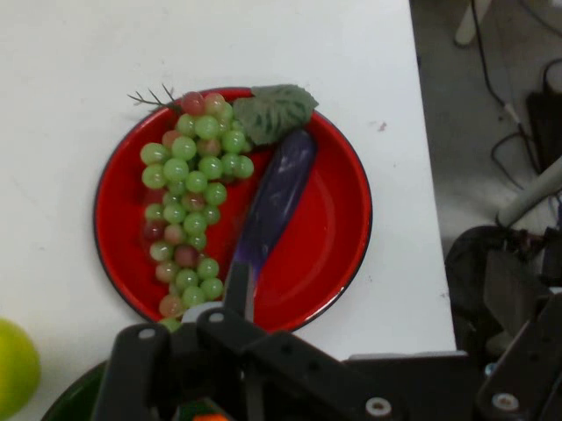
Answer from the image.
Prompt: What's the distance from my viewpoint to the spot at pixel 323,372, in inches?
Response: 4.1 in.

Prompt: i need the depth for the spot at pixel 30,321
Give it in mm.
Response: 450 mm.

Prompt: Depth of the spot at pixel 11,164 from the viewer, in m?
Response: 0.502 m.

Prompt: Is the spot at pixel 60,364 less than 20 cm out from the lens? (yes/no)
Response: No.

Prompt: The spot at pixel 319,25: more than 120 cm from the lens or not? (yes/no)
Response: No.

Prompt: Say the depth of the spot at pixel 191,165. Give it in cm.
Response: 44.0 cm.

